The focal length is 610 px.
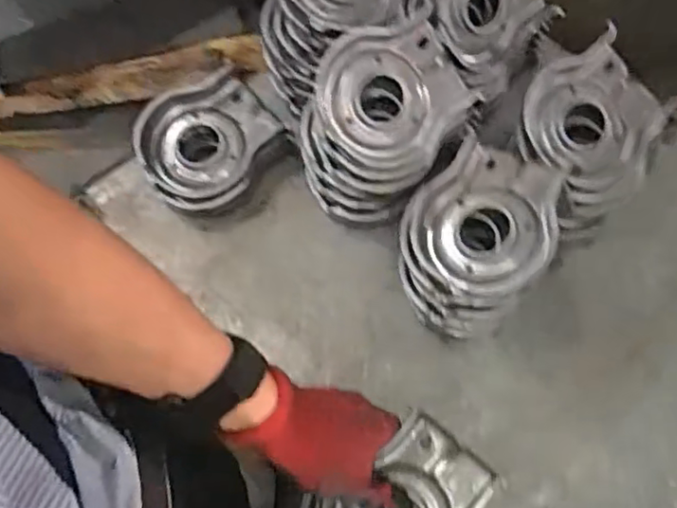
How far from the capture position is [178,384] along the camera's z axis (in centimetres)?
32.5

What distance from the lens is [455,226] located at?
1.502 ft

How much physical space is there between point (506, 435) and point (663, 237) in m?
0.239

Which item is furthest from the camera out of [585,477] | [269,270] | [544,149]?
[269,270]

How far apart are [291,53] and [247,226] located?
16.2 cm

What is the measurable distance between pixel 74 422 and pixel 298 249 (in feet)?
0.879

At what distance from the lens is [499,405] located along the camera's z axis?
0.471 m

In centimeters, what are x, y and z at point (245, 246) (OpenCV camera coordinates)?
(-8.3, -0.6, 56.5)

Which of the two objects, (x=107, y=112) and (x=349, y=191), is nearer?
(x=349, y=191)

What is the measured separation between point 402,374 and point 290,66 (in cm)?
30.3

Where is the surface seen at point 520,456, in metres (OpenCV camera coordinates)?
(0.141, 0.157, 0.453)

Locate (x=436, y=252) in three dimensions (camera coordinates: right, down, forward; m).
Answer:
(0.073, -0.001, 0.446)

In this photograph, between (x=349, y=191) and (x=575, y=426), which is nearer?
(x=575, y=426)

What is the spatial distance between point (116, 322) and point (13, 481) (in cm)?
8.1

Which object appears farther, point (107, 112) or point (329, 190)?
point (107, 112)

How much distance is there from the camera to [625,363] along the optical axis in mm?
481

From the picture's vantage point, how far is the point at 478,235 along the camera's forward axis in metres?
0.485

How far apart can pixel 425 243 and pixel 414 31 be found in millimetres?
177

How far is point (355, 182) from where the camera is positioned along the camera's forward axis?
1.684 ft

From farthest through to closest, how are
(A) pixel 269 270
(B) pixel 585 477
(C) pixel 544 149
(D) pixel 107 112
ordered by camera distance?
1. (D) pixel 107 112
2. (A) pixel 269 270
3. (C) pixel 544 149
4. (B) pixel 585 477

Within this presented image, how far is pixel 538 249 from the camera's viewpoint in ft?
1.397

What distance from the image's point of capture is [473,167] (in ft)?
1.552

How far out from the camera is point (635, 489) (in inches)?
17.05
